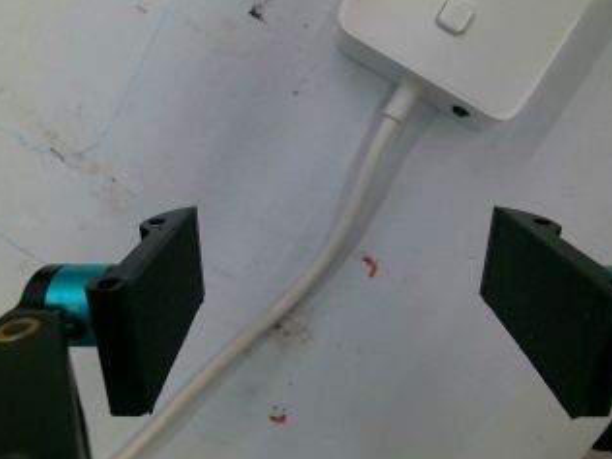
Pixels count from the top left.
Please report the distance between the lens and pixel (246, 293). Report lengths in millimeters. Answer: Approximately 220 millimeters
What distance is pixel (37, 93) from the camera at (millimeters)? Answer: Approximately 217 millimeters
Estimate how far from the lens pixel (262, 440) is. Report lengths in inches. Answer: Approximately 9.0 inches
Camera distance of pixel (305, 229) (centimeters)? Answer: Approximately 21.4 centimeters
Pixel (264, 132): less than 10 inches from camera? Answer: Yep
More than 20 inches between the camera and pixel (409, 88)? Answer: Nope
